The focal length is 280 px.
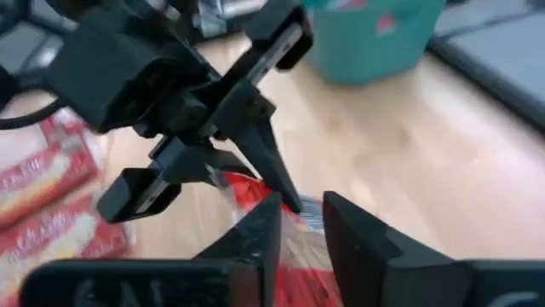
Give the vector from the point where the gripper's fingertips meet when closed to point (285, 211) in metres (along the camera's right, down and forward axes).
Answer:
(-0.004, 0.014, 0.050)

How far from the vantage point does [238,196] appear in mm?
154

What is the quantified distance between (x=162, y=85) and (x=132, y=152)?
0.863ft

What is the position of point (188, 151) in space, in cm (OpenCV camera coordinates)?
(-5.1, -0.2, 16.5)

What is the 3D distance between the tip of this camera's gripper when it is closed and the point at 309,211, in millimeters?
68

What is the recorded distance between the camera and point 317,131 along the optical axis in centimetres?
34.6

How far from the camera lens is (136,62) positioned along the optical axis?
0.122 metres

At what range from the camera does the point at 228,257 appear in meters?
0.058

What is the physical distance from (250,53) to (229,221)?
0.575ft

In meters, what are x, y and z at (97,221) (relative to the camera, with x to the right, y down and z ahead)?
(-0.186, 0.070, 0.287)

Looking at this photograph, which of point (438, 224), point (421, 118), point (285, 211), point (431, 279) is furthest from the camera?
point (421, 118)

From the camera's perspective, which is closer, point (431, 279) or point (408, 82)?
point (431, 279)

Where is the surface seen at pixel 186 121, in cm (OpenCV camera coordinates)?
(-5.4, -2.0, 16.8)

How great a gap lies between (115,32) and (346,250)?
0.129 m

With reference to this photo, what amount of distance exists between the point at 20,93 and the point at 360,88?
2.096 ft

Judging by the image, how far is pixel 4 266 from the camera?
27.0cm

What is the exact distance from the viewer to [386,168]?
29.5 centimetres

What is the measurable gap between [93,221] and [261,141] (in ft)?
0.762

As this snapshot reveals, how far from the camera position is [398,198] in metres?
0.270

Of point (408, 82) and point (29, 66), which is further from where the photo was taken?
point (29, 66)

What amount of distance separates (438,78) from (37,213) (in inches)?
21.34

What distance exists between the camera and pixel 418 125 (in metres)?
0.327

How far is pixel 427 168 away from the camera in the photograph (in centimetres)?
28.7

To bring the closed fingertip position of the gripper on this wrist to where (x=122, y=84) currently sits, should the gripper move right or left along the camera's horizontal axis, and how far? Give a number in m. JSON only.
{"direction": "left", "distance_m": 0.079}

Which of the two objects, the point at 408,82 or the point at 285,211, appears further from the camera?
the point at 408,82

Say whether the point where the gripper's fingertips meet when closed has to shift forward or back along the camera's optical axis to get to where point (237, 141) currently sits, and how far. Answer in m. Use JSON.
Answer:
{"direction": "forward", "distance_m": 0.059}

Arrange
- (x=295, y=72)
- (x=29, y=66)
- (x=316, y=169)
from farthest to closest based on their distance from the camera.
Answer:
(x=29, y=66), (x=295, y=72), (x=316, y=169)
